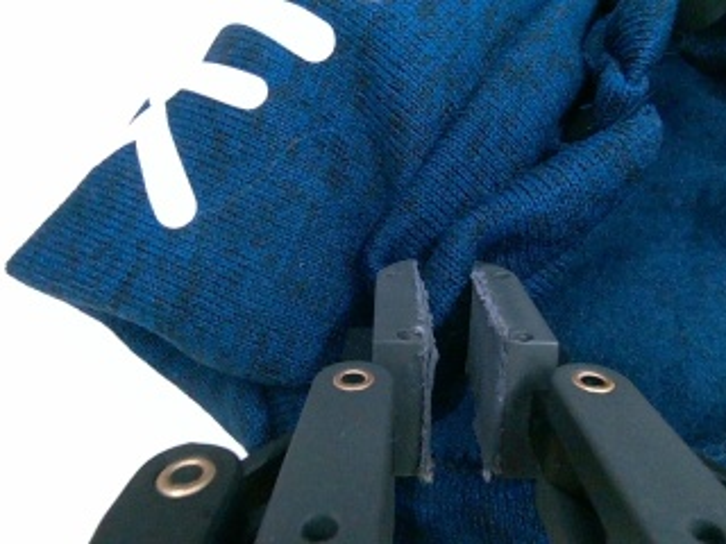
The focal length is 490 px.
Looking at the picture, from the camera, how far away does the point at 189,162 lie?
0.098 m

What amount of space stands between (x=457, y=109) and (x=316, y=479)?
0.272 ft

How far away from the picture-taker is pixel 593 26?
130 mm

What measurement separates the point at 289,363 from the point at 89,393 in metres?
0.073

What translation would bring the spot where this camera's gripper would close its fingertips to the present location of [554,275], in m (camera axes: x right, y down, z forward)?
(0.028, -0.007, 0.002)

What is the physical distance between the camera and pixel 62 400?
139 millimetres

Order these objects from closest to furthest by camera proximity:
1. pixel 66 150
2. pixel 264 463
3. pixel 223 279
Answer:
1. pixel 264 463
2. pixel 223 279
3. pixel 66 150

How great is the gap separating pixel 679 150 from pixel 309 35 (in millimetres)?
111

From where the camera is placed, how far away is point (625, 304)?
0.103 metres

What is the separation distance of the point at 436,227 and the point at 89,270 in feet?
0.217

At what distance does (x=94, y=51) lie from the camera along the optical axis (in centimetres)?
20.2

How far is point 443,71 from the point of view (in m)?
0.106

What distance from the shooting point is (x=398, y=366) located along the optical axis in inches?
3.01

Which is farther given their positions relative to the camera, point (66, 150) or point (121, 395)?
point (66, 150)

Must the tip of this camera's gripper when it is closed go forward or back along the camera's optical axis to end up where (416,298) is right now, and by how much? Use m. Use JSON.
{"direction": "back", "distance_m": 0.024}

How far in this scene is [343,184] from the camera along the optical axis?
0.105 m

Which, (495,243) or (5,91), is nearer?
(495,243)

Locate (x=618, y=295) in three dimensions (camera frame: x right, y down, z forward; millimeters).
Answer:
(57, 5, 106)

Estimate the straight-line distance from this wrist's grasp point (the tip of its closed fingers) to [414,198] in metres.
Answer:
0.026

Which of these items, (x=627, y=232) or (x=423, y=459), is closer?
(x=423, y=459)

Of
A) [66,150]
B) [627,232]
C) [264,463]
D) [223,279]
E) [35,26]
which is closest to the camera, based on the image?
[264,463]

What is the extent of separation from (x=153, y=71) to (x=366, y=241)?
13.7 centimetres

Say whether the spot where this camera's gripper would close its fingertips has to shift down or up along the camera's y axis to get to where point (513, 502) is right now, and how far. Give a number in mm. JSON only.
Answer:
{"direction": "down", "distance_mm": 34}

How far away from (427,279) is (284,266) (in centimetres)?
2.9

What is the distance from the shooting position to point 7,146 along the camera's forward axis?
0.594 ft

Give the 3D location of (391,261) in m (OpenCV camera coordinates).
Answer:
(0.006, -0.002, 0.106)

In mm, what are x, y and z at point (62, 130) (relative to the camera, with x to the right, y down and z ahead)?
(-107, -51, 183)
